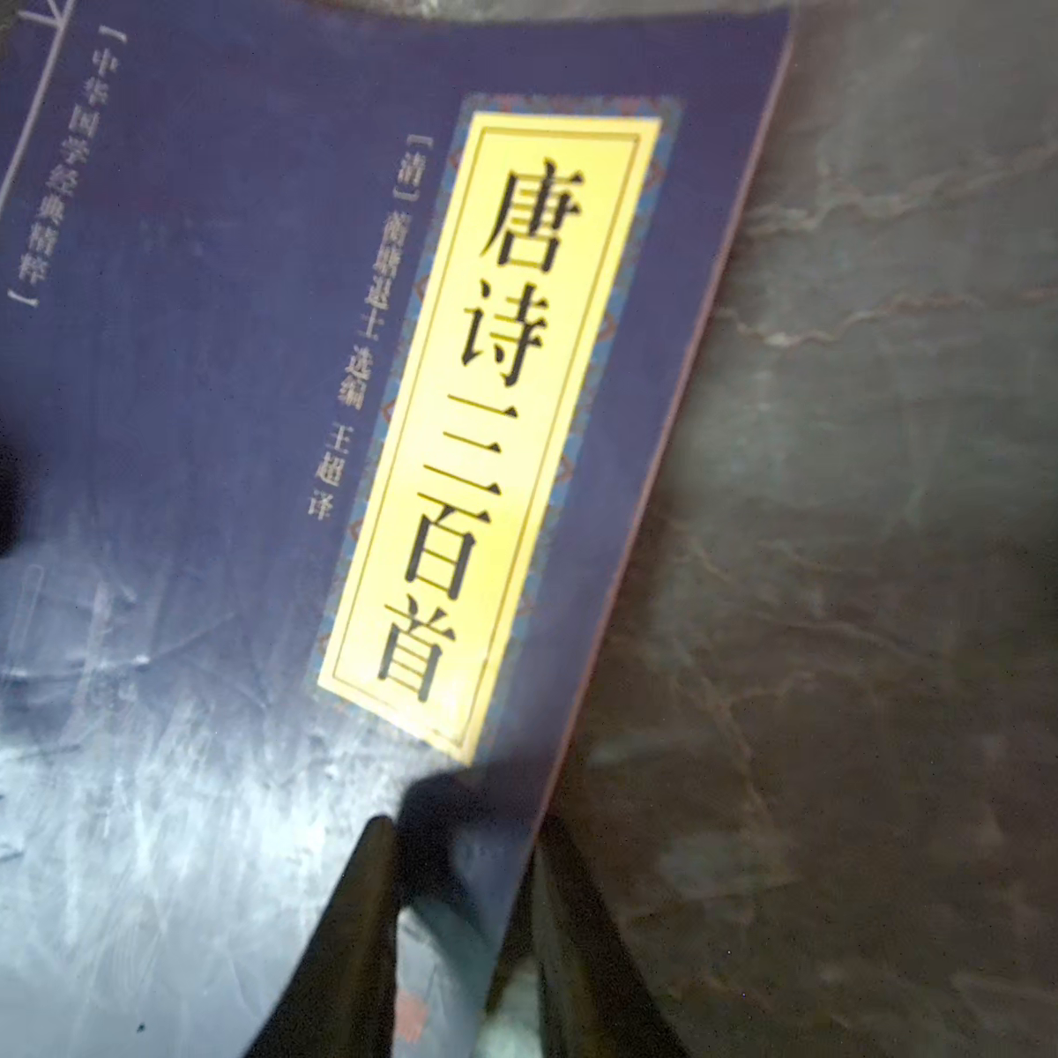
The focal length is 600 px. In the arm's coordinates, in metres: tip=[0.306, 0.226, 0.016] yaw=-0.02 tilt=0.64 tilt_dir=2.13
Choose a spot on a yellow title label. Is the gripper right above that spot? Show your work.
Yellow title label: at (550, 178)
Where the gripper would land: (476, 851)
Error right in the picture ~ 0.014 m
Error up in the picture ~ 0.101 m
Picture right, in the arm's axes = (cos(yaw), sin(yaw)) = (cos(-0.02), sin(-0.02)) = (1.000, -0.020)
Picture up, in the arm's axes = (-sin(yaw), cos(yaw)) = (0.020, 1.000)
Move = error right * picture right + error up * picture up = 0.014 * (1.000, -0.020) + 0.101 * (0.020, 1.000) = (0.016, 0.101) m
Target = tip + move = (0.306, 0.226) + (0.016, 0.101) = (0.322, 0.327) m
Length of the move = sqrt(0.016**2 + 0.101**2) = 0.102 m
Lined up (within 0.02 m)? 0.102 >= 0.02, so no
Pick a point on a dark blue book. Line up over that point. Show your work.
Dark blue book: at (327, 258)
Where the gripper would land: (476, 851)
Error right in the picture ~ -0.026 m
Error up in the picture ~ 0.095 m
Picture right, in the arm's axes = (cos(yaw), sin(yaw)) = (cos(-0.02), sin(-0.02)) = (1.000, -0.020)
Picture up, in the arm's axes = (-sin(yaw), cos(yaw)) = (0.020, 1.000)
Move = error right * picture right + error up * picture up = -0.026 * (1.000, -0.020) + 0.095 * (0.020, 1.000) = (-0.024, 0.096) m
Target = tip + move = (0.306, 0.226) + (-0.024, 0.096) = (0.282, 0.322) m
Length of the move = sqrt((-0.024)**2 + 0.096**2) = 0.099 m
Already lined up (within 0.02 m)? 0.099 >= 0.02, so no
